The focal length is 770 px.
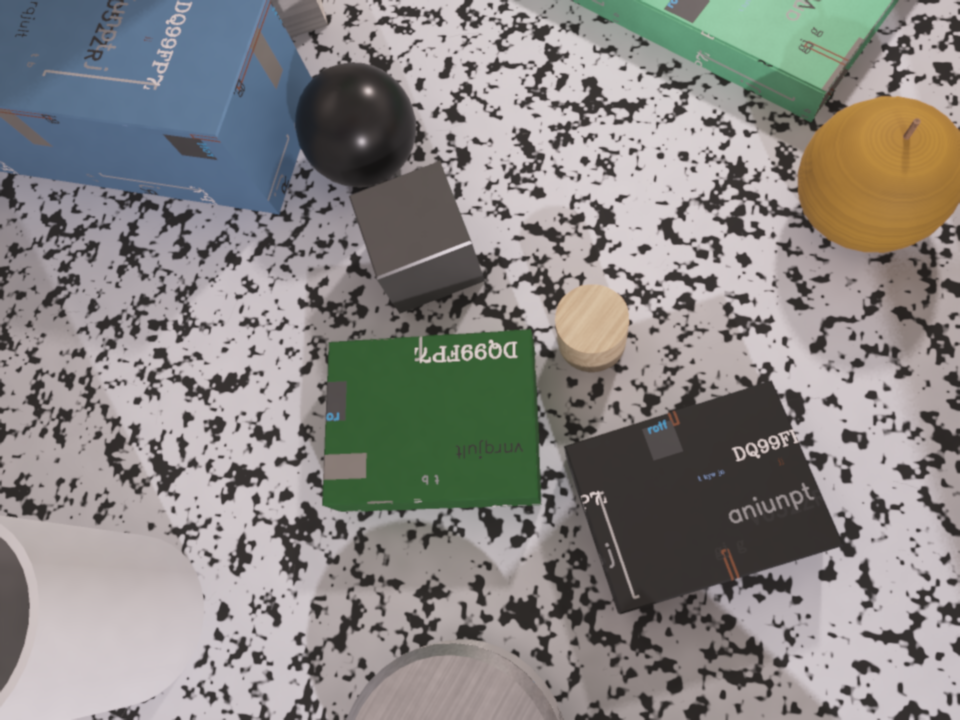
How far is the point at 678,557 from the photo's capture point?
11.48 inches

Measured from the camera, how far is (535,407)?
32.7 cm

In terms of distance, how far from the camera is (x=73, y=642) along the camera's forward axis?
25.2 centimetres

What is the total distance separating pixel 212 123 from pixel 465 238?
11.8 centimetres

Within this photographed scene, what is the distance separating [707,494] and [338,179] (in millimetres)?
215

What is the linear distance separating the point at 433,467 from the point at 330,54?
0.240 metres

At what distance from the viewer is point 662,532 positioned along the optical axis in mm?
295

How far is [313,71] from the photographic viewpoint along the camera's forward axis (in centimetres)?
41.5

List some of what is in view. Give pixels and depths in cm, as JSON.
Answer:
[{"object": "block", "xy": [416, 238], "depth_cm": 32.9}, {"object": "box", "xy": [699, 497], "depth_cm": 29.7}]

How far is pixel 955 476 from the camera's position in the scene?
1.027ft

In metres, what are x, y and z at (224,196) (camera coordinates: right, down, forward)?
(-0.127, -0.081, 0.385)

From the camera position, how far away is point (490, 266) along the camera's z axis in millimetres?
368

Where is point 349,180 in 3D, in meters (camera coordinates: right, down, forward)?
(-0.061, -0.084, 0.360)

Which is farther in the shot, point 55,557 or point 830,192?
point 830,192

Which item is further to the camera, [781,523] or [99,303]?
[99,303]

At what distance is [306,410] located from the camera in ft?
1.178

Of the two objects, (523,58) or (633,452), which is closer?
(633,452)

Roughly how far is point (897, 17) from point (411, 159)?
0.813ft
